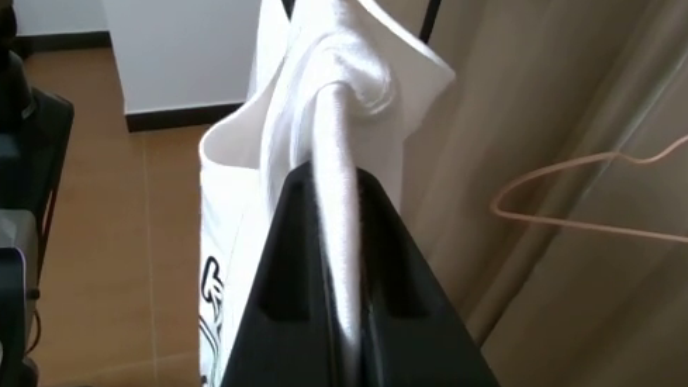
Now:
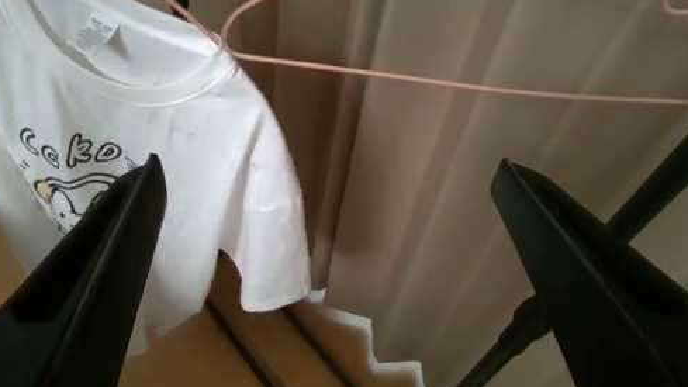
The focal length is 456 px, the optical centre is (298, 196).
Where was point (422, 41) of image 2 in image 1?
[661, 175]
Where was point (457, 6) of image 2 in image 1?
out of view
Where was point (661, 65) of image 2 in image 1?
out of view
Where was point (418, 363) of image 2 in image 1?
out of view
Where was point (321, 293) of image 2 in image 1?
hidden
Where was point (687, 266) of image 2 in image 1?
out of view
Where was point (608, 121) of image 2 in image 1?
out of view
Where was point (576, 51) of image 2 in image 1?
out of view
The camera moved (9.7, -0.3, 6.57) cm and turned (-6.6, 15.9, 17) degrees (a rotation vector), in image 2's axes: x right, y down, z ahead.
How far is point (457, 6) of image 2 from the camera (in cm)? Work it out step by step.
Match in image 1: out of view, so can't triangulate
Estimated depth ≈ 59.1 cm
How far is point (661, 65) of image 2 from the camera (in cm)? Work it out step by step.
Match in image 1: out of view, so can't triangulate
Estimated depth ≈ 43.4 cm
